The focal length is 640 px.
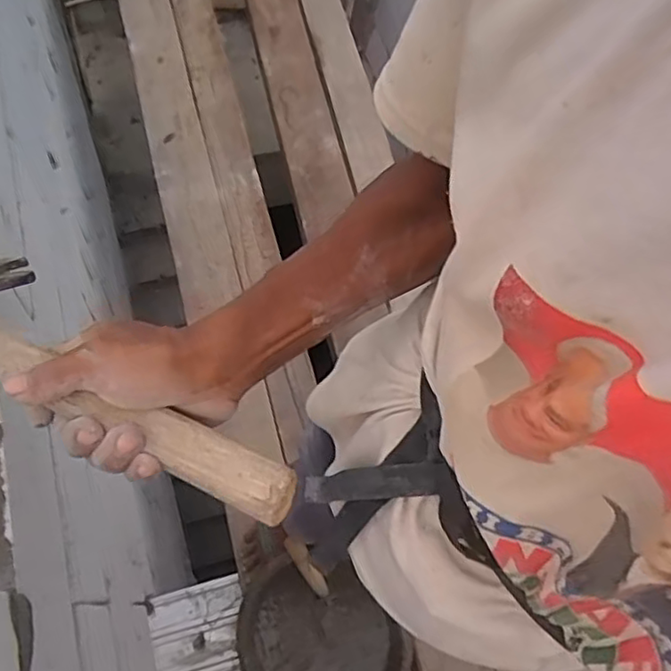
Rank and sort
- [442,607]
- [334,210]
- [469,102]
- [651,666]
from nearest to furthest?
[469,102]
[651,666]
[442,607]
[334,210]

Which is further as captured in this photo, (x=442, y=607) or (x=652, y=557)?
(x=442, y=607)

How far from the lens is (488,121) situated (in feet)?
0.915

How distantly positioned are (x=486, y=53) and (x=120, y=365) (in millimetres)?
246

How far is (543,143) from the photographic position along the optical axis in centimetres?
23.9

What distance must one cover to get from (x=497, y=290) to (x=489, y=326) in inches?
2.35

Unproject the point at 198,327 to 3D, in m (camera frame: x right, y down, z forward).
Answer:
(-0.086, -0.005, 0.386)

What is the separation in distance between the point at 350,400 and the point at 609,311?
0.923 ft

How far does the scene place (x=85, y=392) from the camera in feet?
1.257

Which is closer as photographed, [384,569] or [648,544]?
[648,544]

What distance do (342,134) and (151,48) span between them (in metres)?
0.594

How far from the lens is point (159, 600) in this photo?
4.245 feet

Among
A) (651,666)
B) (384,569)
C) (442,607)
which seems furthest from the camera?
(384,569)

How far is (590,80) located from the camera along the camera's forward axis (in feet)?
0.718

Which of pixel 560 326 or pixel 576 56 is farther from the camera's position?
pixel 560 326

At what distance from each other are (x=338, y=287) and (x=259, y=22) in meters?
1.548

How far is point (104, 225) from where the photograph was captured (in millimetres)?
1974

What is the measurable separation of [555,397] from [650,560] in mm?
70

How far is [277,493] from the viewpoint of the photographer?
371mm

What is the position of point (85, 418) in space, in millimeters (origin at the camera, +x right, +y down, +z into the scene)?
(-154, 50, 379)

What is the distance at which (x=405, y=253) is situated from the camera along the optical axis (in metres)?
0.429

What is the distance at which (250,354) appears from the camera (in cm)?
40.0

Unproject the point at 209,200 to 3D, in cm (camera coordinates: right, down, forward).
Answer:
(-31.7, -33.4, 155.1)
